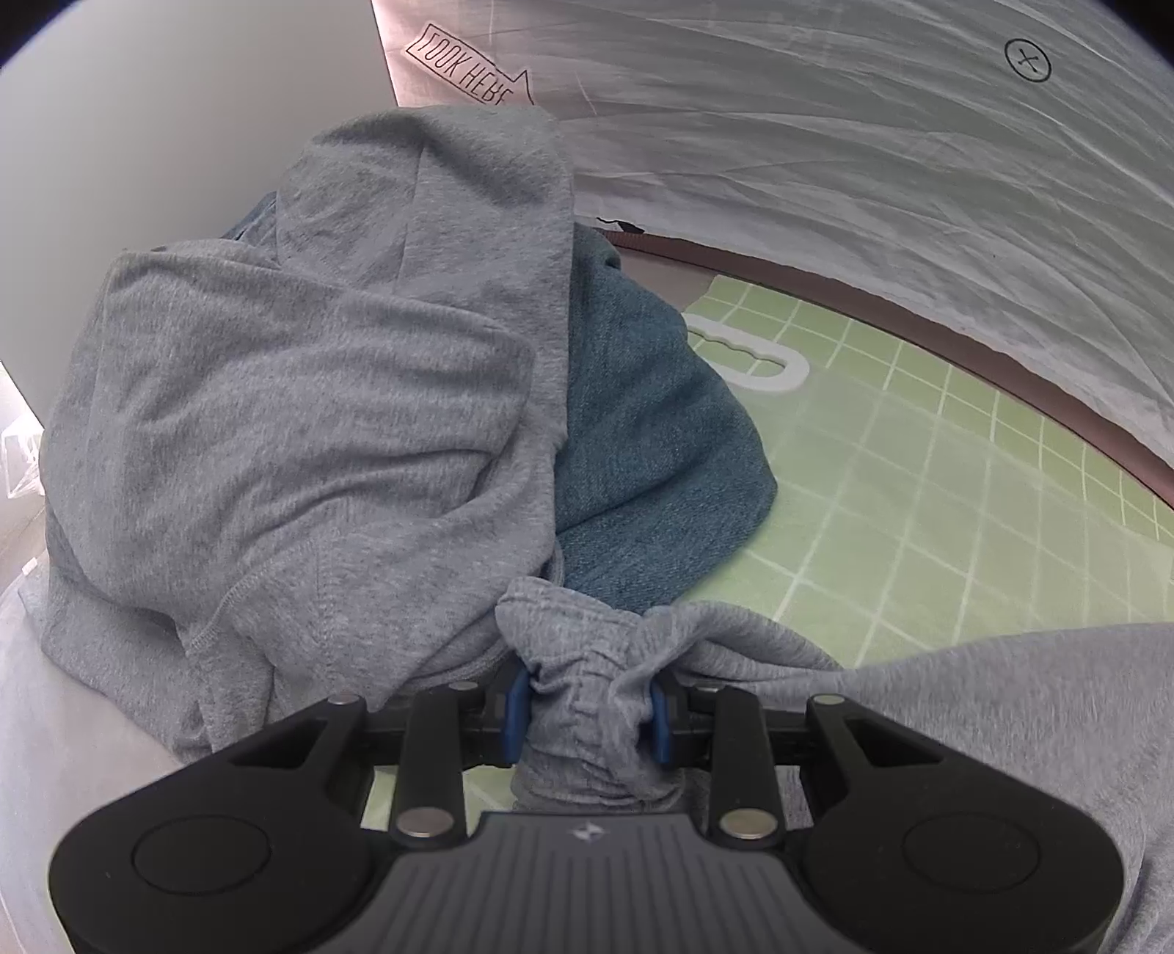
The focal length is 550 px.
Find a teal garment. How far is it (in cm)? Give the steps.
Location: (662, 472)
Edge pixels: (568, 415), (756, 430)
Span in pixels = sqrt((756 - 568)^2 + (430 - 415)^2) = 189 px
Physical span ≈ 8.6 cm
Distance = focal length * physical span / span in pixels = 550 * 8.6 / 189 = 25.0 cm
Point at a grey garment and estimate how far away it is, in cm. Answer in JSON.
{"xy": [303, 439], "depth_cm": 16.2}
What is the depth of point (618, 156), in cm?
35.1
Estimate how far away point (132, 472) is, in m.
0.149
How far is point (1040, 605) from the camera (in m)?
0.193
